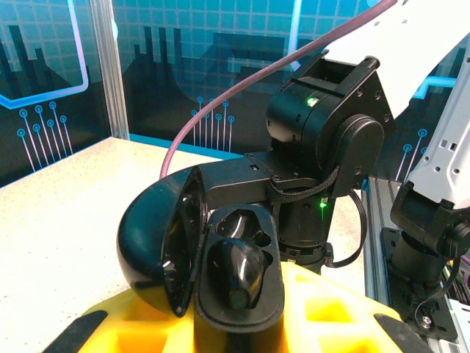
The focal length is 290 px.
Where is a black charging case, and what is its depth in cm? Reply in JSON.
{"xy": [167, 235], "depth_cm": 5.8}
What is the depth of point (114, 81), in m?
0.814
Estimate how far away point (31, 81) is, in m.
0.627
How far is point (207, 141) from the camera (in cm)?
82.2
